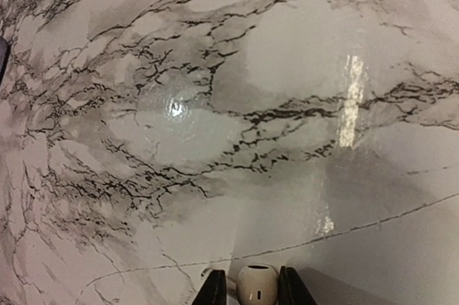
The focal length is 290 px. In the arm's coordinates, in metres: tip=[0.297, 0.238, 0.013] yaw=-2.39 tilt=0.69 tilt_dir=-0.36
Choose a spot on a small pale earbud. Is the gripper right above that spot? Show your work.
Small pale earbud: at (256, 288)
Where the gripper would land: (253, 281)
Gap right in the picture ≈ 0.002 m
Gap up in the picture ≈ -0.001 m
Picture right, in the arm's axes = (cos(yaw), sin(yaw)) = (cos(-2.39), sin(-2.39)) = (-0.731, -0.683)
Picture up, in the arm's axes = (-sin(yaw), cos(yaw)) = (0.683, -0.731)
Move = gap right × picture right + gap up × picture up = 0.002 × (-0.731, -0.683) + (-0.001) × (0.683, -0.731) = (-0.002, -0.001) m
New position = tip + move = (0.297, 0.238) + (-0.002, -0.001) = (0.295, 0.237) m
Distance to move = √((-0.002)² + (-0.001)²) = 0.002 m
Lined up (within 0.02 m)? 0.002 < 0.02, so yes
